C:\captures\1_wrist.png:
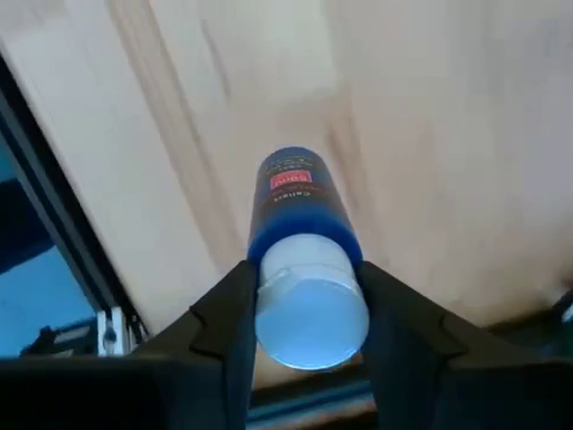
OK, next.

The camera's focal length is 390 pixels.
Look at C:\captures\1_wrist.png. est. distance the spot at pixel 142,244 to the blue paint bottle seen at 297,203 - 189 millimetres
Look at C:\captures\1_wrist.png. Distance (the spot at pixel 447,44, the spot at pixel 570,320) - 206 millimetres
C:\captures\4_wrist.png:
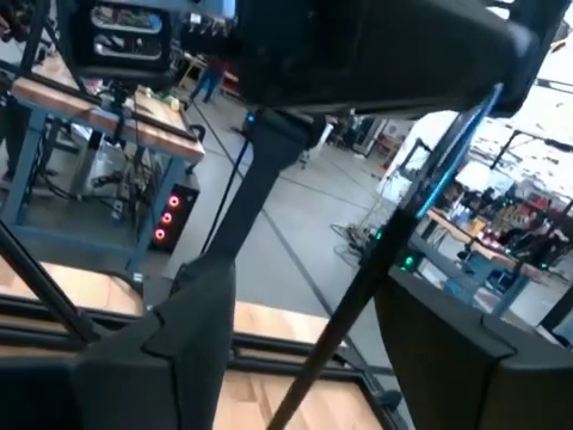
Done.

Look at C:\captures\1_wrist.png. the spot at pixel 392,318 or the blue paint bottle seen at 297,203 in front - the spot at pixel 392,318
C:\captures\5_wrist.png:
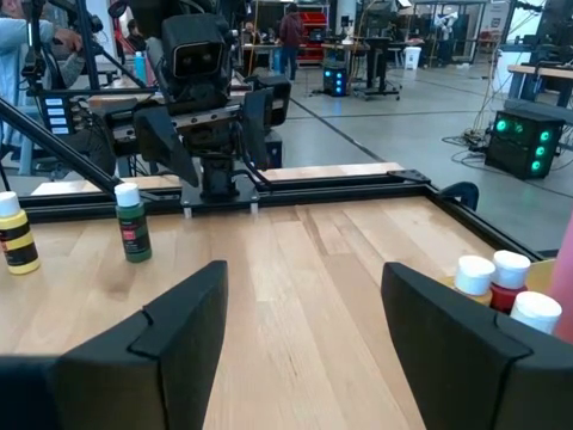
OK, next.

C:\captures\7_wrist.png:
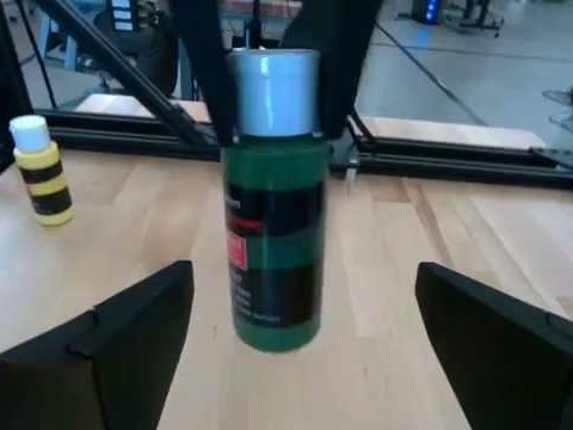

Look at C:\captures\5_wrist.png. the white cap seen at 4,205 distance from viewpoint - 432 millimetres
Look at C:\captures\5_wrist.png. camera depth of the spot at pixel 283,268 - 489 millimetres
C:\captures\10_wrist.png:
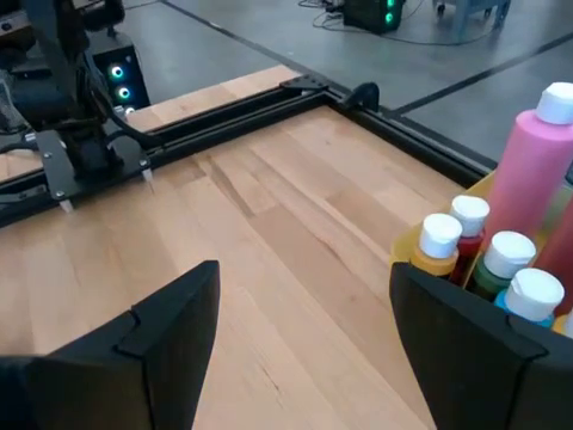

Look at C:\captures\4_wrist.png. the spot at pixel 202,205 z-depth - 3342 millimetres
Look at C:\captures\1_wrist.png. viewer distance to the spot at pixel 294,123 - 243 millimetres
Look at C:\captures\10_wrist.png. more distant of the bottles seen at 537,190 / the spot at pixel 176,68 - the spot at pixel 176,68
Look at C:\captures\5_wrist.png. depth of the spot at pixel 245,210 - 643 millimetres
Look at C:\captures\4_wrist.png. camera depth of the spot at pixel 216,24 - 134 millimetres
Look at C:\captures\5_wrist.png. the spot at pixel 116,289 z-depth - 442 millimetres
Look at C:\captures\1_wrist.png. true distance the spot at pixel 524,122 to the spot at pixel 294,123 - 147 millimetres
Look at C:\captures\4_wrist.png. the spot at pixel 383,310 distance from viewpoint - 100 millimetres
